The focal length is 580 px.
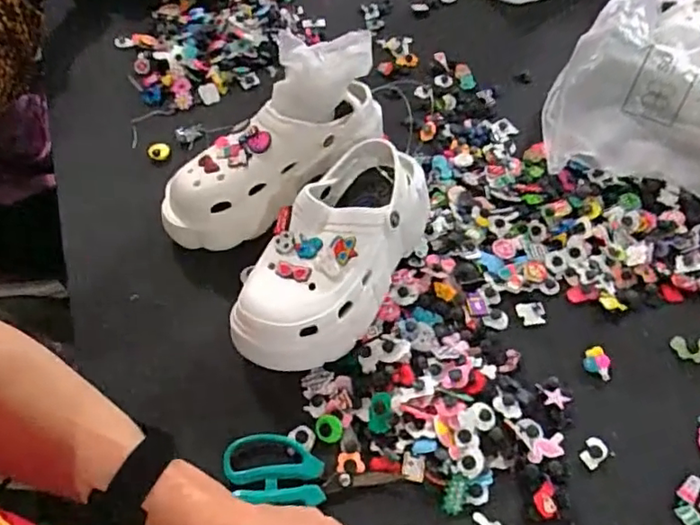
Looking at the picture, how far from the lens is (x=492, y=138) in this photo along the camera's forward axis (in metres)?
0.73

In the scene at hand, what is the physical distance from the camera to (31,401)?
0.31 m

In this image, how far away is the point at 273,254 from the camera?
53.1 centimetres

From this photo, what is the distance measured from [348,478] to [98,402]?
23.9 cm

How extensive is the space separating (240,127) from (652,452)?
508 mm

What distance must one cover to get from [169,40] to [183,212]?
0.36m

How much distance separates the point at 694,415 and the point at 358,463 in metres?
0.31

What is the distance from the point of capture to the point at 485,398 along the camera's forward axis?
20.61 inches

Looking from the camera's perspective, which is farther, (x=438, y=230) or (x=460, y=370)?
(x=438, y=230)

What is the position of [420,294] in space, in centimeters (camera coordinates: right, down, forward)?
(7.2, 3.3, 59.6)

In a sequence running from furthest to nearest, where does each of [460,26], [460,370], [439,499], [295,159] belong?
[460,26], [295,159], [460,370], [439,499]

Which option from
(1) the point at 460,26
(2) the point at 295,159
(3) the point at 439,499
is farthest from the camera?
(1) the point at 460,26

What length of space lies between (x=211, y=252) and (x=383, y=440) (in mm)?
271

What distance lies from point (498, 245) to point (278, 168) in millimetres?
252

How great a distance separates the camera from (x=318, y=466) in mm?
501

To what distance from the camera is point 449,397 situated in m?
0.52

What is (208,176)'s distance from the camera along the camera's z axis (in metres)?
0.60

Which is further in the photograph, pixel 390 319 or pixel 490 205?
pixel 490 205

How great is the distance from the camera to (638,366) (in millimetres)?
574

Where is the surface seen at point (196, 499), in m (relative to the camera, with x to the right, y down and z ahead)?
(-0.088, 0.135, 0.331)

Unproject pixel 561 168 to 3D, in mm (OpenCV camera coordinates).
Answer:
(255, -113, 705)

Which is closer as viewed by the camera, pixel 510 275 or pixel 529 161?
pixel 510 275

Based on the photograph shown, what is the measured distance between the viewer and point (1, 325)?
32.8 centimetres
